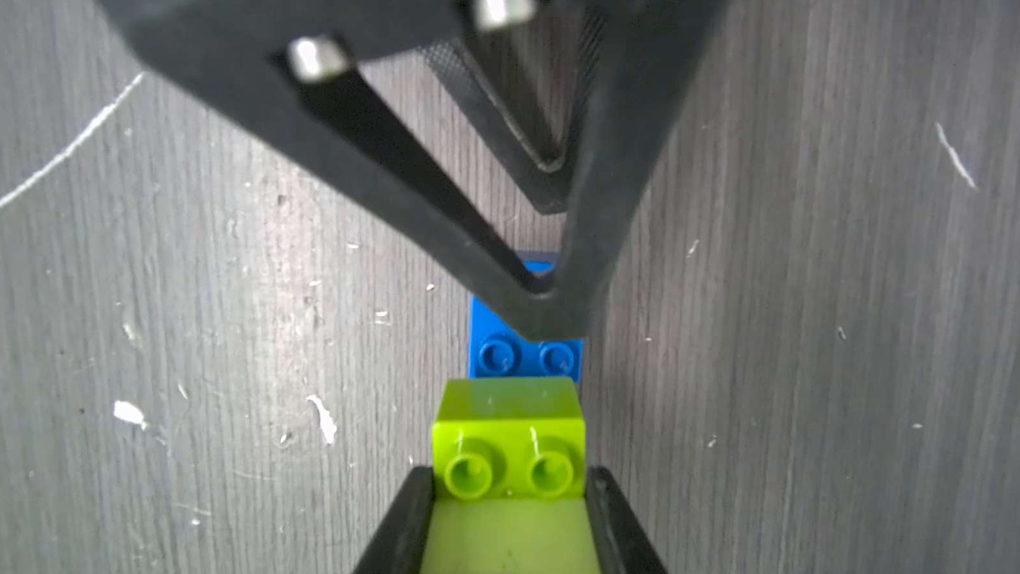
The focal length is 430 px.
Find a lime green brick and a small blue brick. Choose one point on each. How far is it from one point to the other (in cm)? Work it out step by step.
Lime green brick: at (511, 427), depth ~ 8.8 cm
Small blue brick: at (502, 355), depth ~ 11.7 cm
Gap in the image plane ~ 0.8 cm
Depth gap = 11.7 - 8.8 = 2.9 cm
Straight-line distance = sqrt(gap in the image plane**2 + depth gap**2) = sqrt(0.8**2 + 2.9**2) = 3.0 cm
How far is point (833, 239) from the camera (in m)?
0.14
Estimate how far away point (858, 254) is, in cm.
13.7
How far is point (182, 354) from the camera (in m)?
0.14
